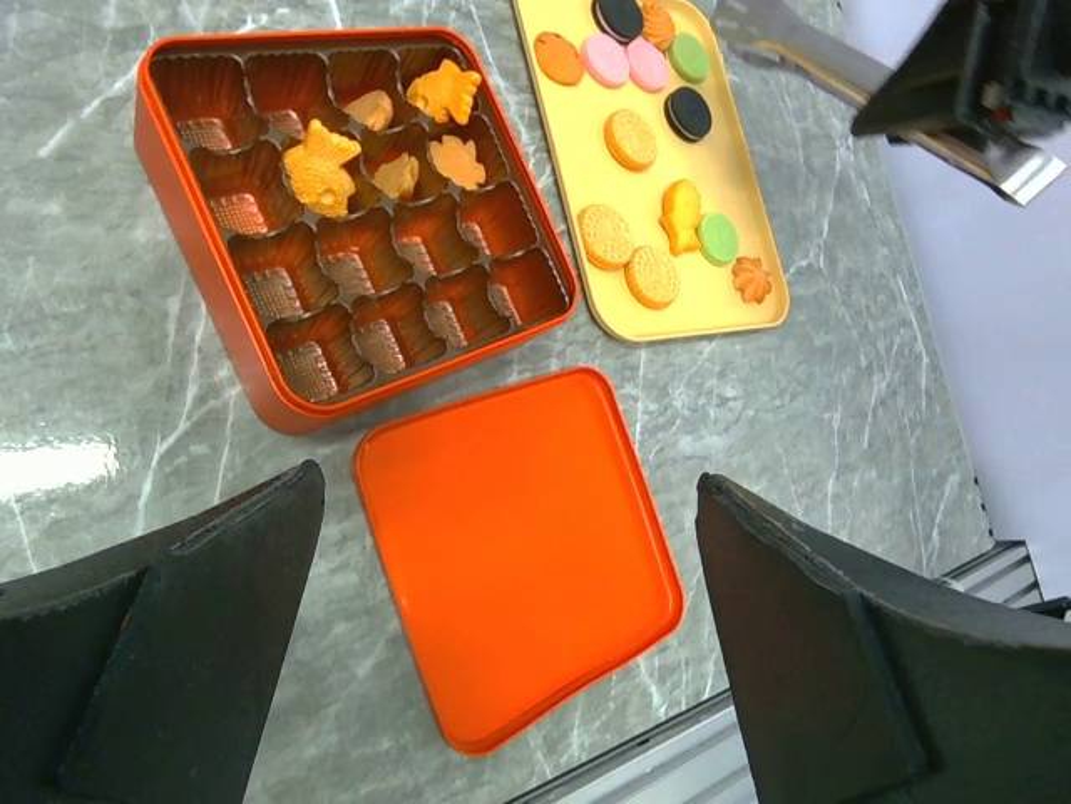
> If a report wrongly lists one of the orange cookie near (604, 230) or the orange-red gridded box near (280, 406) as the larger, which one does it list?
the orange cookie
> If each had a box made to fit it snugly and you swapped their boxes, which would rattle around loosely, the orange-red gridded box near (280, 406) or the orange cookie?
the orange cookie
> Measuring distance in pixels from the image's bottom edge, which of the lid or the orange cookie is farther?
the orange cookie
